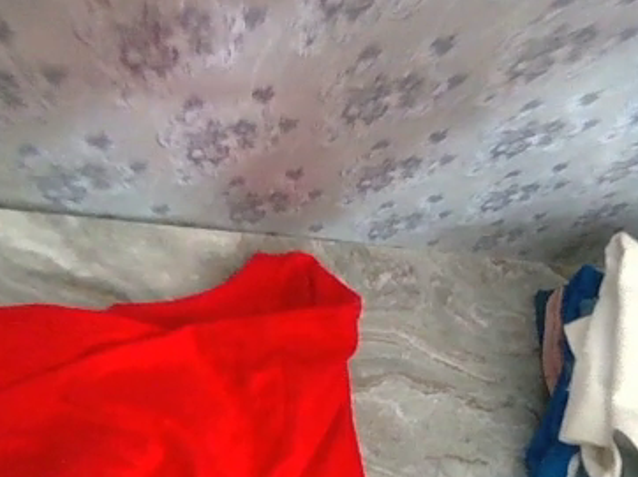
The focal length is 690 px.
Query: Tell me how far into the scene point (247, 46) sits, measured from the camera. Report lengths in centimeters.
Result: 30.3
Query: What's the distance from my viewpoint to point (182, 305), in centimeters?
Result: 41.9
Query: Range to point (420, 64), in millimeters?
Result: 334
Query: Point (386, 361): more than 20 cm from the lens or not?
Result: yes
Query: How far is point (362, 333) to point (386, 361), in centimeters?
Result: 2.8
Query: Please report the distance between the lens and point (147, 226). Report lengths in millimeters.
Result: 439
